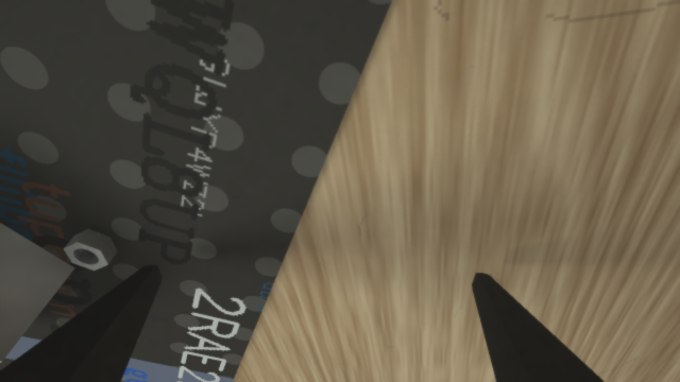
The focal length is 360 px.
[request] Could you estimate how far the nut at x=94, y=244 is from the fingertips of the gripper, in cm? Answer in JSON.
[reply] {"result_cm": 5.8}
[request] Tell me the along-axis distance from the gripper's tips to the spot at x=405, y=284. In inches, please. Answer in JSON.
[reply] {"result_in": 0.3}
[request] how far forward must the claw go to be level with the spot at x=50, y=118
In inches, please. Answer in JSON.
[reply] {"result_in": 0.2}
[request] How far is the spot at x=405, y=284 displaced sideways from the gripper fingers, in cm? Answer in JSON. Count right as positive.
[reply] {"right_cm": 2.5}
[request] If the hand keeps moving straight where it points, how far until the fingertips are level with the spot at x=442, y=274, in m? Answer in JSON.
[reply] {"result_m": 0.007}
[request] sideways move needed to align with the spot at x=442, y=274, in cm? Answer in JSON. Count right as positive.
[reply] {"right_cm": 3.5}
